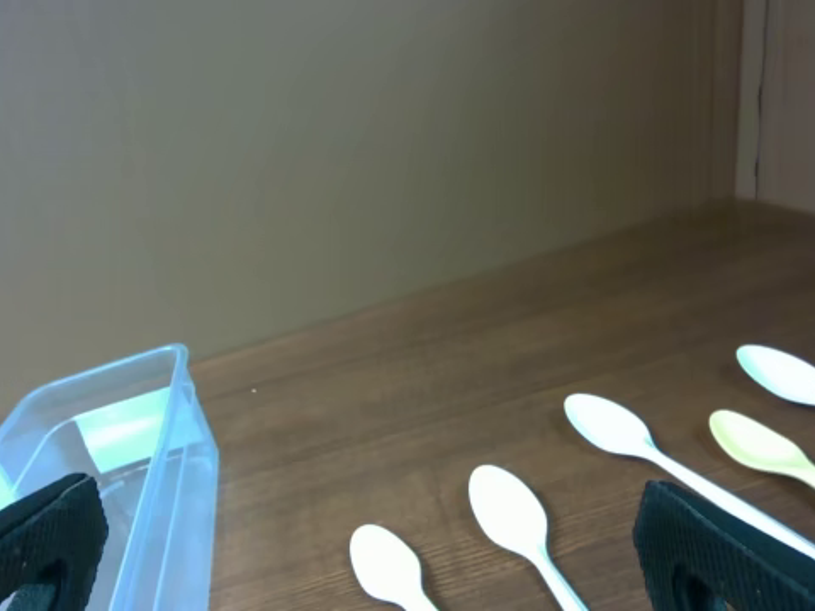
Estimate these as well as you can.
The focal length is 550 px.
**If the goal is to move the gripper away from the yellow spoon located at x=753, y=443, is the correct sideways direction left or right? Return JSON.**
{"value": "left"}

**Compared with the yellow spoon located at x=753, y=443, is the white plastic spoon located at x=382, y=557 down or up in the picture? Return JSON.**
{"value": "down"}

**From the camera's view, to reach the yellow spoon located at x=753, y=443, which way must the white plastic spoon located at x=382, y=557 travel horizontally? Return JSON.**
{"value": "right"}

